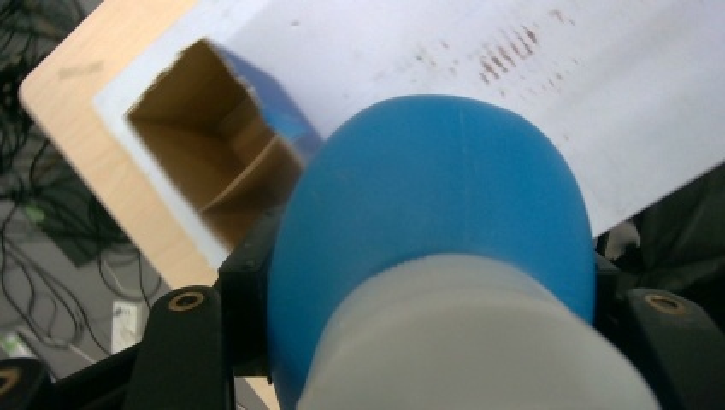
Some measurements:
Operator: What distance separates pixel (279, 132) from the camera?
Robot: 295 mm.
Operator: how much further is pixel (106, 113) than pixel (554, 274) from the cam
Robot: 403 mm.
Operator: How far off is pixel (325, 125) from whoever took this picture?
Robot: 450 mm.
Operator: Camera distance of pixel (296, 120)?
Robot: 392 mm.
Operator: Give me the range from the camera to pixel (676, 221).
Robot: 542 mm.
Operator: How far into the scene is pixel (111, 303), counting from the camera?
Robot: 1296 mm.
